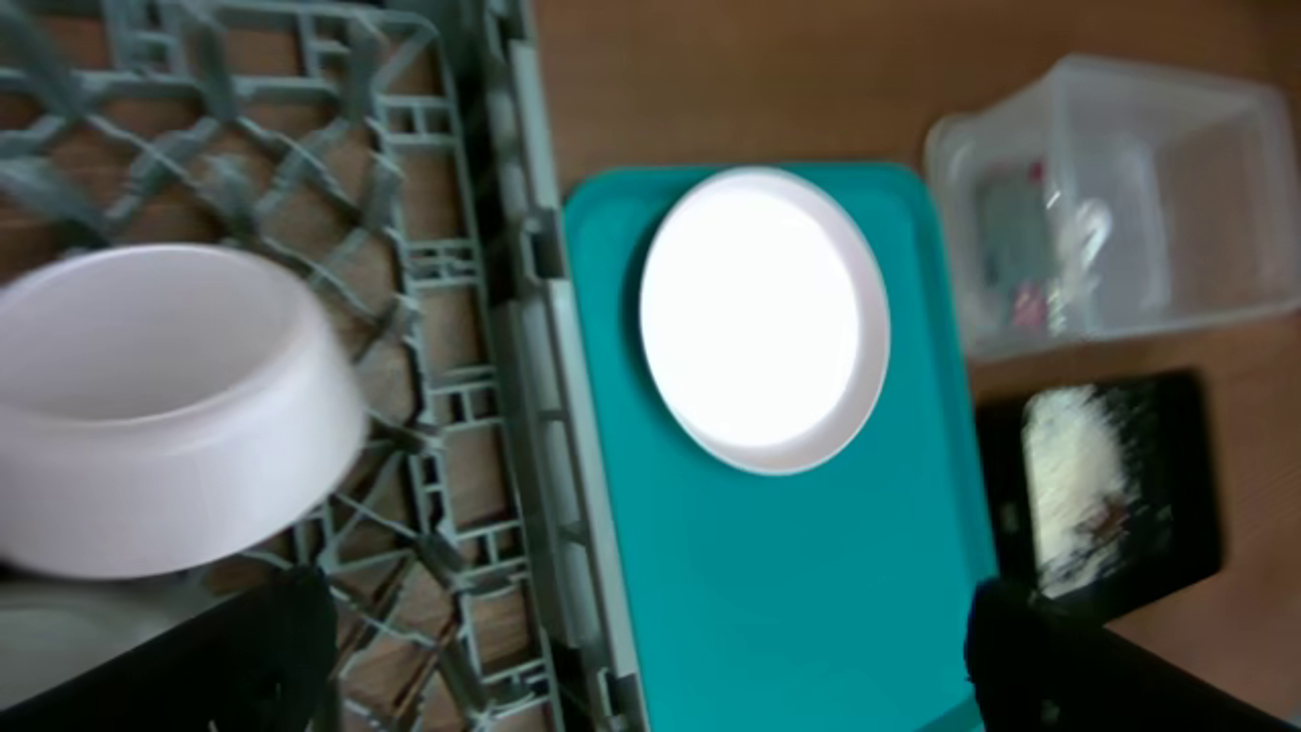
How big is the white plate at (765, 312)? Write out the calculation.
Physical size ≈ 18.9 cm
Edges: (765, 169), (765, 472)
Size in pixels = 472 - 169 = 303 px
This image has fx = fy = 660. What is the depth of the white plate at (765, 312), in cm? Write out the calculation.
Depth = focal length · physical size / size in pixels = 660 · 18.9 / 303 = 41.2 cm
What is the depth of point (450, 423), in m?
0.323
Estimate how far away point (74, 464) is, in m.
0.177
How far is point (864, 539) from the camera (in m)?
0.451
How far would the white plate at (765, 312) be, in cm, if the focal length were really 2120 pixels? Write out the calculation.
Depth = focal length · physical size / size in pixels = 2120 · 18.9 / 303 = 132.2 cm
